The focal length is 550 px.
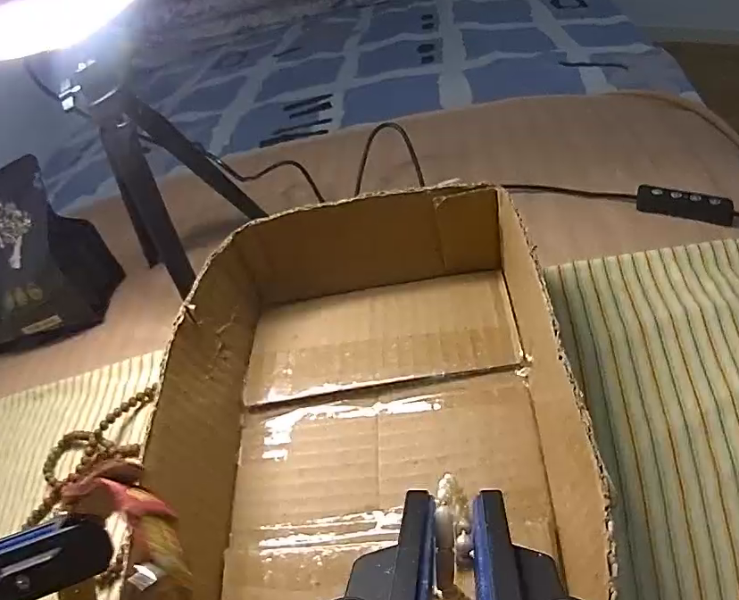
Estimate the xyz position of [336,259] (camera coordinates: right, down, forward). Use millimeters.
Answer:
(-20, -24, 327)

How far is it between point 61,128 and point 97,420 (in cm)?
84.2

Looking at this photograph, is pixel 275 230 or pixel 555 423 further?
pixel 275 230

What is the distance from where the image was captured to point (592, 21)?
2.249ft

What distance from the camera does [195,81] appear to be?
0.862 meters

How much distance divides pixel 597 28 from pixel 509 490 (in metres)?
0.691

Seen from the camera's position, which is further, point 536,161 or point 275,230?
point 536,161

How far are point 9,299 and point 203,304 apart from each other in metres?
0.242

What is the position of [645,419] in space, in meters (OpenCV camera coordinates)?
(0.128, 0.054, 0.228)

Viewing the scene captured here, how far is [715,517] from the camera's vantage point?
18.7 centimetres

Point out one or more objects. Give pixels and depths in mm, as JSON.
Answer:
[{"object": "watch", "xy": [143, 530], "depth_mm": 149}, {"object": "box floor", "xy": [373, 430], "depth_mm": 266}]

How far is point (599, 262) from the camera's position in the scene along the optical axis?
30.9cm

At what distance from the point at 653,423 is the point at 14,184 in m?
0.463

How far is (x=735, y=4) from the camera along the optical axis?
47.11 inches

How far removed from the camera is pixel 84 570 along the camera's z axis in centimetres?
14.7

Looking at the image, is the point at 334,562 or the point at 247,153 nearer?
the point at 334,562

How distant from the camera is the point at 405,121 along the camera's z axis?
1.659ft

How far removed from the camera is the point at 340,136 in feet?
1.706
